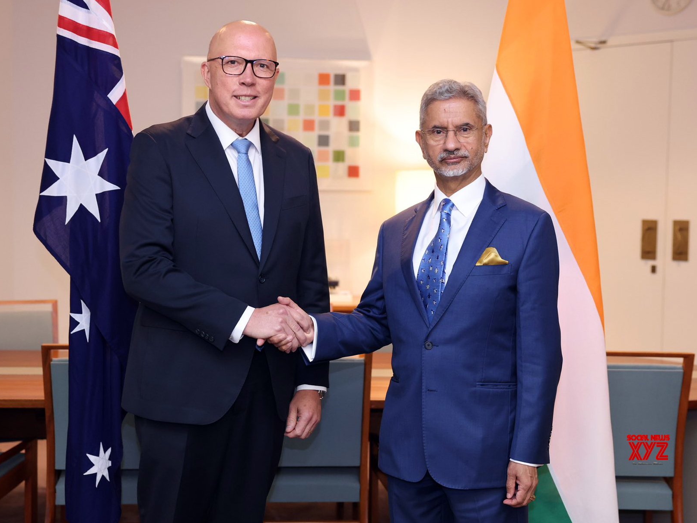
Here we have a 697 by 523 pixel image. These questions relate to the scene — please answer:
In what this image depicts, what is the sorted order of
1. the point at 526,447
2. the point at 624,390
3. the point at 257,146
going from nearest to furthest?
the point at 526,447 → the point at 257,146 → the point at 624,390

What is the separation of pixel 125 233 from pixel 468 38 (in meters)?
4.06

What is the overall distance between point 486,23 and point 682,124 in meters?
1.54

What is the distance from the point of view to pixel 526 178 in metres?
2.18

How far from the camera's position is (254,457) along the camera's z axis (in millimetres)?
1865

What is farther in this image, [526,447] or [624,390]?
[624,390]

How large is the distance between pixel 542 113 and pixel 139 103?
11.8ft

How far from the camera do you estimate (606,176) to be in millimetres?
5083

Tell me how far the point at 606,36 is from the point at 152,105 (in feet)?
10.7

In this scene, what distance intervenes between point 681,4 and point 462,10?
1.47 metres

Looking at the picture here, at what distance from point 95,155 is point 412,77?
341 centimetres

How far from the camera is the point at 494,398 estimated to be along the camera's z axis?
5.50 feet

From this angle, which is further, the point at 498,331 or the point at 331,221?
the point at 331,221

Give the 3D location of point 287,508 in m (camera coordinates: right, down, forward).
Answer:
(-0.29, 1.19, 3.39)

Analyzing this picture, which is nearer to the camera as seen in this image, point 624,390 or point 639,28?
point 624,390

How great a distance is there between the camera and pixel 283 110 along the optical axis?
5.12 meters

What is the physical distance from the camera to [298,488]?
2.40 m

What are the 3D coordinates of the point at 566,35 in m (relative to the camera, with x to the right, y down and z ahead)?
(0.67, -0.69, 2.18)

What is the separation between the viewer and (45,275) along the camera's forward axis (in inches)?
198

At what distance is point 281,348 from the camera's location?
1801 mm

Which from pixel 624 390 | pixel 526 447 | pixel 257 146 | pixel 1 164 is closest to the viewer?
pixel 526 447

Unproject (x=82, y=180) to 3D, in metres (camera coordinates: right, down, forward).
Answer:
(-0.84, -0.25, 2.21)

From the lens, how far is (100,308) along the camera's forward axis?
216 cm
